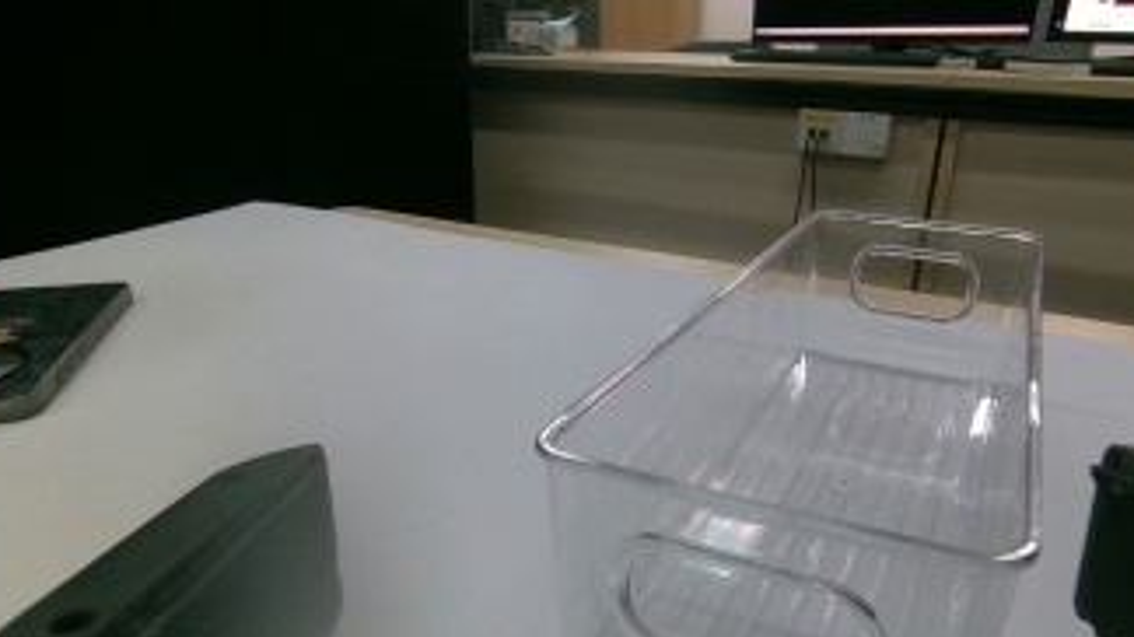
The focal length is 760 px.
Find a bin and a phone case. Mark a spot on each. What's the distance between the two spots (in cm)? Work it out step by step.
Bin: pixel (841, 435), depth ~ 31.3 cm
Phone case: pixel (1, 351), depth ~ 36.0 cm
Gap in the image plane ~ 38.9 cm
Depth gap = 36.0 - 31.3 = 4.7 cm
Distance = sqrt(gap in the image plane**2 + depth gap**2) = sqrt(38.9**2 + 4.7**2) = 39.2 cm
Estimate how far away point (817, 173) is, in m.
1.509
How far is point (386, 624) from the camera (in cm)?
21.8
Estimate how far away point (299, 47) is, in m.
1.122
